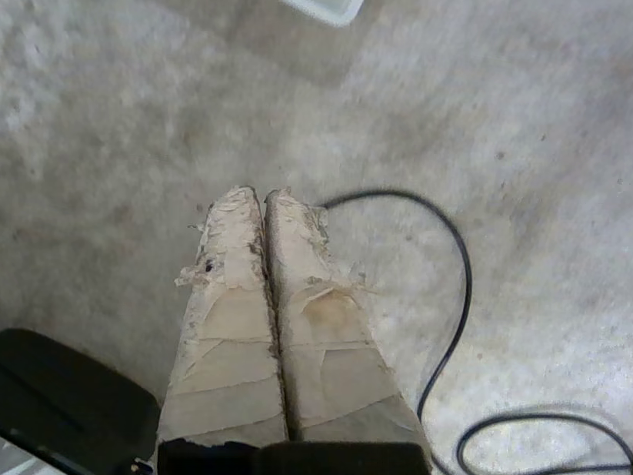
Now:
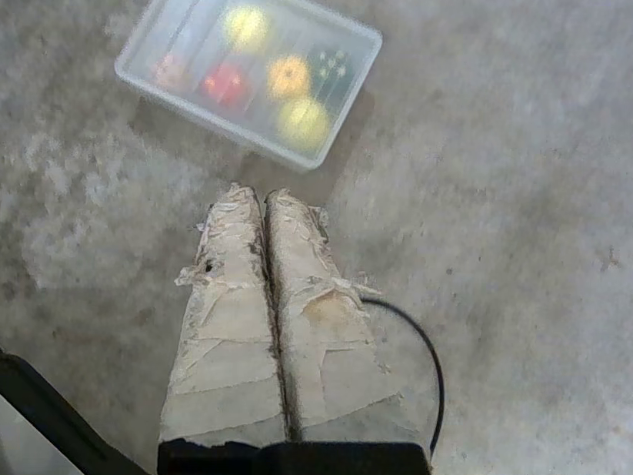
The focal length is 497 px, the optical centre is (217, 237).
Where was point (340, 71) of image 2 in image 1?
out of view
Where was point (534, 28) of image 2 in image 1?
out of view
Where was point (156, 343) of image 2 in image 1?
[136, 245]
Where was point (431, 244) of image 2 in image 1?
[484, 120]
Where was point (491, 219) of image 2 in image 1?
[570, 84]
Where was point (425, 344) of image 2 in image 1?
[456, 242]
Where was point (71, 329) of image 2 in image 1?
[33, 231]
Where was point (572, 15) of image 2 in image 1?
out of view
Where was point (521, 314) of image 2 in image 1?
[580, 207]
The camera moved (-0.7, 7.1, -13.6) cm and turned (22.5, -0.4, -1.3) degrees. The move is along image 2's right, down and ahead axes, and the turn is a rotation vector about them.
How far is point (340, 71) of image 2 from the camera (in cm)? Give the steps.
Match in image 1: out of view, so can't triangulate
Depth by eye ≈ 57.4 cm
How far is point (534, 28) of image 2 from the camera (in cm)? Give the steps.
Match in image 1: out of view, so can't triangulate
Depth by eye ≈ 62.6 cm
